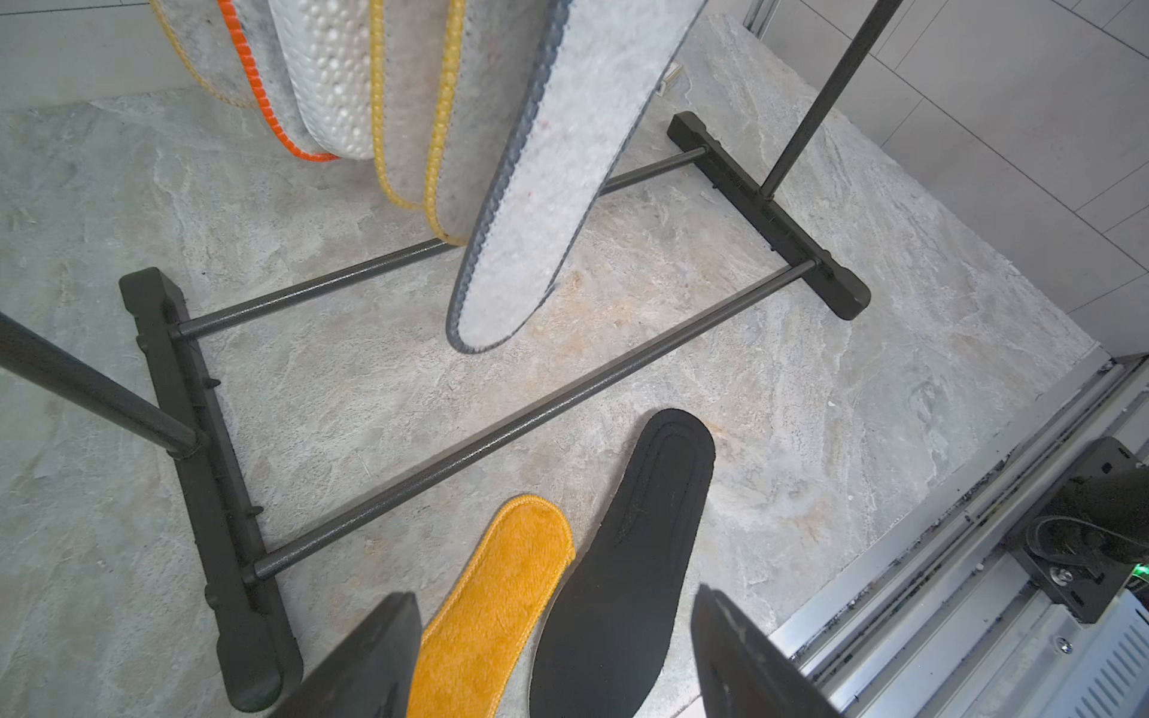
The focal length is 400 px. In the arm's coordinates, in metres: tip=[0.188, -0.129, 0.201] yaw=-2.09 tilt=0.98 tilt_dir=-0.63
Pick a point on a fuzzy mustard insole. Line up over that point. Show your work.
Fuzzy mustard insole: at (476, 634)
Spot straight below the gripper: (513, 609)
Error right in the image ≈ -0.022 m
Error up in the image ≈ -0.014 m
Image right, in the arm's axes = (cos(yaw), sin(yaw)) = (cos(-2.09), sin(-2.09)) = (-0.496, -0.868)
Image up, in the arm's axes = (-sin(yaw), cos(yaw)) = (0.868, -0.496)
Move = error right · image right + error up · image up = -0.022 · (-0.496, -0.868) + (-0.014) · (0.868, -0.496) = (-0.001, 0.026) m
Goal = tip + move = (0.188, -0.129) + (-0.001, 0.026) = (0.187, -0.103) m
Distance to move = √((-0.001)² + 0.026²) = 0.026 m
Lined up before moving (within 0.02 m)? 0.026 ≥ 0.02, so no
